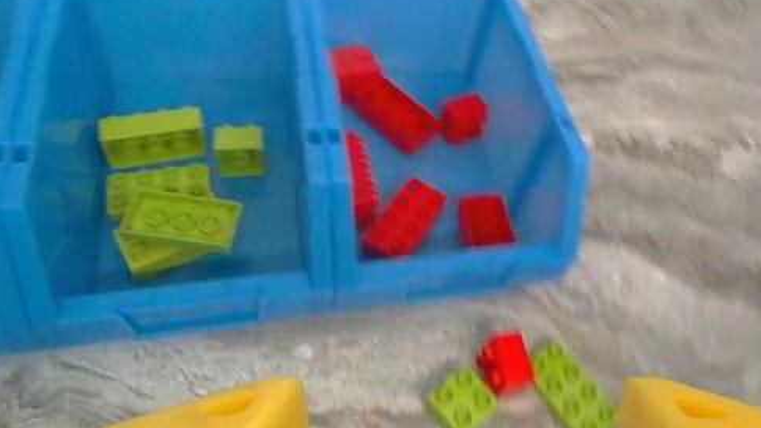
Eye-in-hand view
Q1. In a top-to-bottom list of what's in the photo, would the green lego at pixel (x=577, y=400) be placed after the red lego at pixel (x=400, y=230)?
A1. yes

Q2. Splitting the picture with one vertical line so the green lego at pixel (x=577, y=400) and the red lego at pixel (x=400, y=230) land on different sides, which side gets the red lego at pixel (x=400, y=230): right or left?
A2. left

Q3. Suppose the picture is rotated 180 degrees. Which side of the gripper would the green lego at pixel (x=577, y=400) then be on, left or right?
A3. left

